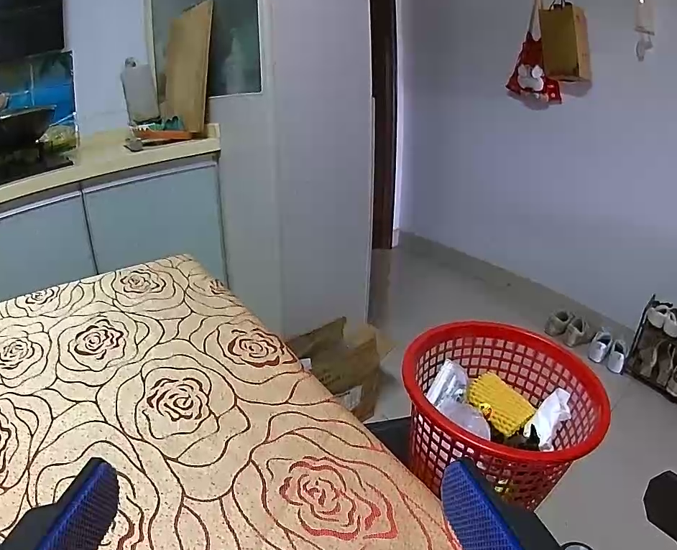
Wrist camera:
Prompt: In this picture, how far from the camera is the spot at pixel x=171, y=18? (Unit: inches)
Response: 48 in.

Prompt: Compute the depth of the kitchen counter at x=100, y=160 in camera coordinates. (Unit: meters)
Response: 0.98 m.

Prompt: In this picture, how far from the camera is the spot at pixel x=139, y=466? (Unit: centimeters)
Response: 26 cm.

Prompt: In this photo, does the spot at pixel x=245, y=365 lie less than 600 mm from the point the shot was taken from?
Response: Yes.

